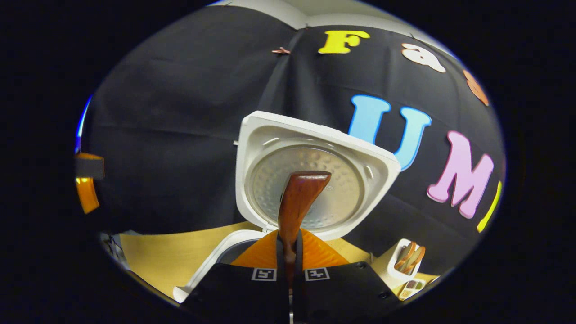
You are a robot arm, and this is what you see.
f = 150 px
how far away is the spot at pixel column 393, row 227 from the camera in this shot 0.416 meters
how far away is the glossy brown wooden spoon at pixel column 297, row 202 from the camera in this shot 0.100 meters
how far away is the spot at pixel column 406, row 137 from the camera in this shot 0.389 meters
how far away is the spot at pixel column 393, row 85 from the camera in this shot 0.386 meters
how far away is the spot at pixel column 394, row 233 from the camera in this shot 0.411 meters
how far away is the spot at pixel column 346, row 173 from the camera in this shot 0.186 meters
